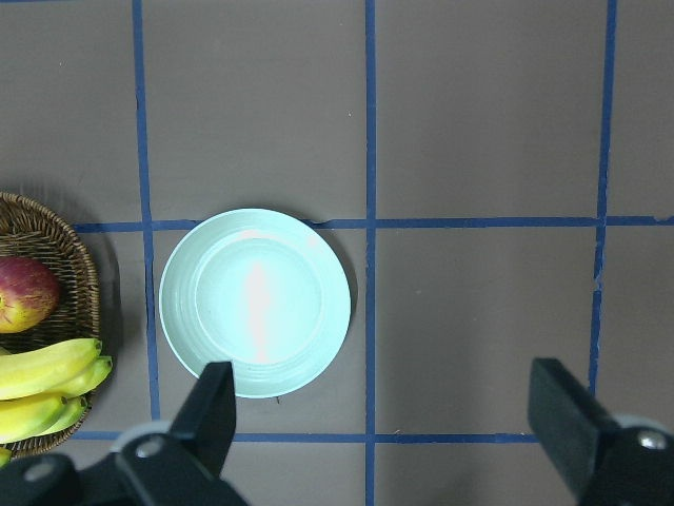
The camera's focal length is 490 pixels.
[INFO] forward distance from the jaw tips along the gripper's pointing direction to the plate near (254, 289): 35 centimeters
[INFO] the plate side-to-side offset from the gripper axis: left by 12 centimeters
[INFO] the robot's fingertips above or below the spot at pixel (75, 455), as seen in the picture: above
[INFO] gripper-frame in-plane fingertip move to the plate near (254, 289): left by 12 centimeters, down by 8 centimeters
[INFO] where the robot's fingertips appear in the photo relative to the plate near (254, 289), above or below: below
